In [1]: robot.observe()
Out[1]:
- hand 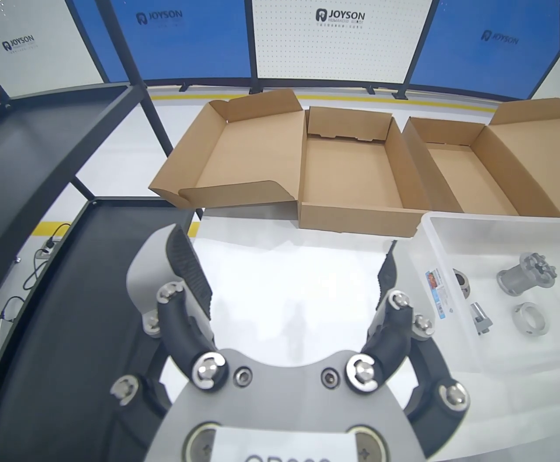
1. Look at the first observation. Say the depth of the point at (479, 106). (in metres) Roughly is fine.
1.85
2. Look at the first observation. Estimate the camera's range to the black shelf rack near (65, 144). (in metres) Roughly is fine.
0.29
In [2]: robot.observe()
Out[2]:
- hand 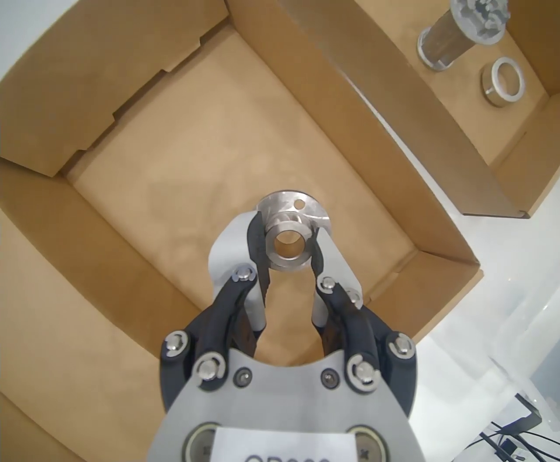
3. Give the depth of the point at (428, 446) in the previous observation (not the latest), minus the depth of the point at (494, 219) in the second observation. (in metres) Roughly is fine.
-0.18
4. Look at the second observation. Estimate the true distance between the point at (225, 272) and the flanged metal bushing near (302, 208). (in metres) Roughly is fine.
0.06
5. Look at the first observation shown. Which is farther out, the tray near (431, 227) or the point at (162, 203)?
point at (162, 203)
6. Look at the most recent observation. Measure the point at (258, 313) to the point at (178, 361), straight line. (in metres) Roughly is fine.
0.04
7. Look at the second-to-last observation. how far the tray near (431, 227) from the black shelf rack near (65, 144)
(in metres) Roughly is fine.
0.53
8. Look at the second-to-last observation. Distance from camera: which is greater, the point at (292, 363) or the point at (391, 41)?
point at (391, 41)
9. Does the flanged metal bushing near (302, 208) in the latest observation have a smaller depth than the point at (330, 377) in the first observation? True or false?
False.
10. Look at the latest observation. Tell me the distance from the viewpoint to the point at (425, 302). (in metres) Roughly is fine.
0.17
